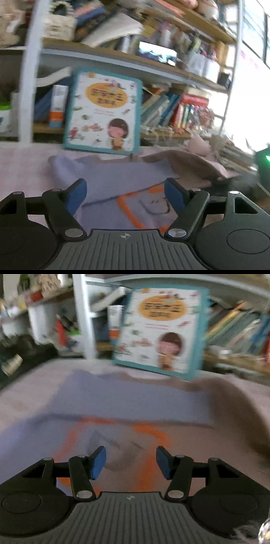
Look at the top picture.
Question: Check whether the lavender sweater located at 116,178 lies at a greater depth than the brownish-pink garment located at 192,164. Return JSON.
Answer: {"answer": false}

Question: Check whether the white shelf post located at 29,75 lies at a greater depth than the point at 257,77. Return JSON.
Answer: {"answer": false}

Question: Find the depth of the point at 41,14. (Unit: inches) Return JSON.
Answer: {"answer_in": 14.3}

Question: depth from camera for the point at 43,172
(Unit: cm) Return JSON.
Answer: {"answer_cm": 35.2}

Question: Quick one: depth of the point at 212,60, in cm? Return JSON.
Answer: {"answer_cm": 69.0}

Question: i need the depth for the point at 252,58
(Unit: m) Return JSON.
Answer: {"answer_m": 1.269}

